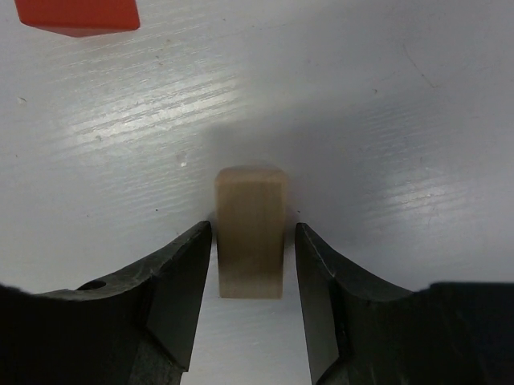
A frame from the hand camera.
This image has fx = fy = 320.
(1) For the longest reach from an image edge to the red-orange block at <70, 18>, should the arm enter from the left or right edge? Format: JSON
Solution: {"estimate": "right"}
(2) If a strip of tape covers one side edge of the picture far enough to hide the red-orange block at <70, 18> but not the pale tan rectangular wood block at <250, 196>, which edge is it on: right or left? Format: JSON
Solution: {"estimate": "left"}
(3) Which of the red-orange block at <70, 18> or the pale tan rectangular wood block at <250, 196> has the larger y coordinate if y increases downward in the image? Format: JSON
Solution: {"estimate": "the pale tan rectangular wood block"}
